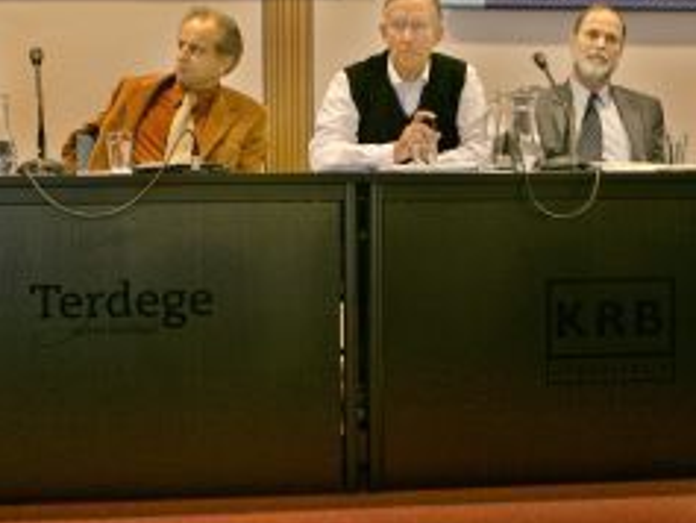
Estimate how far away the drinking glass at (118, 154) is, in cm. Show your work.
Opposite edges: (118, 130), (118, 173)
Real size across the view ≈ 10.0 cm
Apparent size = 173 - 130 = 43 px
Focal length ≈ 1180 px
Depth = focal length · real size / apparent size = 1180 · 10.0 / 43 = 274.4 cm
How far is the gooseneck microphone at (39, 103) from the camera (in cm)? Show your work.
Opposite edges: (34, 46), (40, 173)
Real size across the view ≈ 26.0 cm
Apparent size = √((40 - 34)² + (173 - 46)²) = 127 px
Depth = focal length · real size / apparent size = 1180 · 26.0 / 127 = 241.6 cm
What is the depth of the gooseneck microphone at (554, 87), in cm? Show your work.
Opposite edges: (542, 51), (558, 156)
Real size across the view ≈ 22.9 cm
Apparent size = √((558 - 542)² + (156 - 51)²) = 106 px
Depth = focal length · real size / apparent size = 1180 · 22.9 / 106 = 254.9 cm
